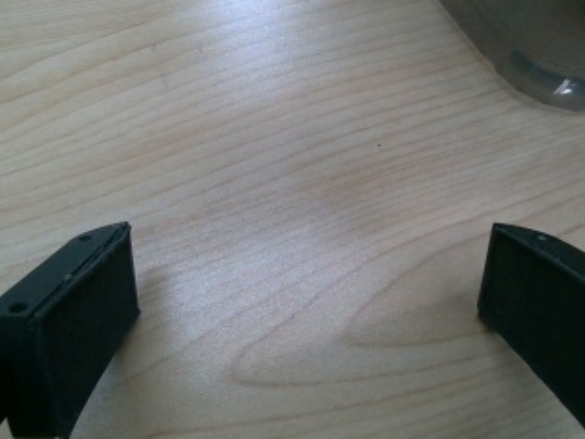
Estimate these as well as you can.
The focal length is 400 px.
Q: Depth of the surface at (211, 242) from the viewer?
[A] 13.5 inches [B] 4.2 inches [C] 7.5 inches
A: B
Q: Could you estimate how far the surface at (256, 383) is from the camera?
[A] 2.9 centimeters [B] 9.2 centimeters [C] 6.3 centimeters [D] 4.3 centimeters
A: B
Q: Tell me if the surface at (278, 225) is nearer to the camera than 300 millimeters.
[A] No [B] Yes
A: B
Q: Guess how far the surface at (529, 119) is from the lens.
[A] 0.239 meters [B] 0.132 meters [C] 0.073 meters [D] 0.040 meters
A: B
